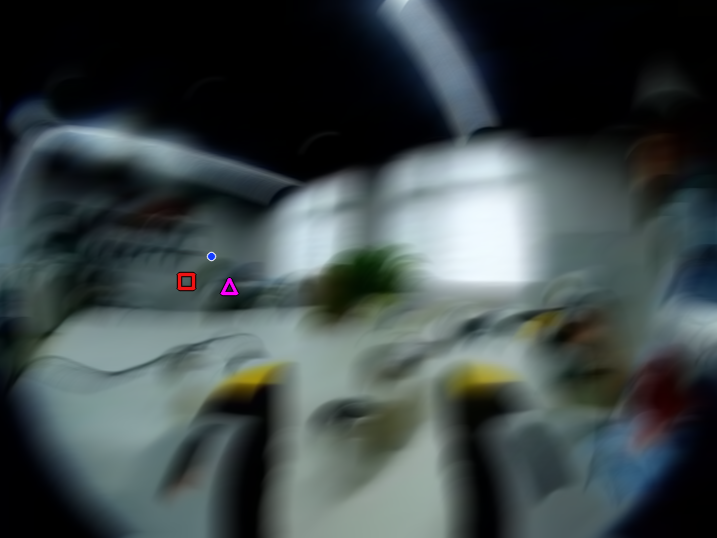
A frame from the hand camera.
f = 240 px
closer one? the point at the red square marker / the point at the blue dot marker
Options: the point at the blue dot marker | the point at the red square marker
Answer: the point at the red square marker
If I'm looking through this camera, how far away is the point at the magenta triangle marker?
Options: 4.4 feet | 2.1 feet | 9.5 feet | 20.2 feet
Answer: 9.5 feet
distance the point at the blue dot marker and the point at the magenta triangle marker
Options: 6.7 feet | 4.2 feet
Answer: 6.7 feet
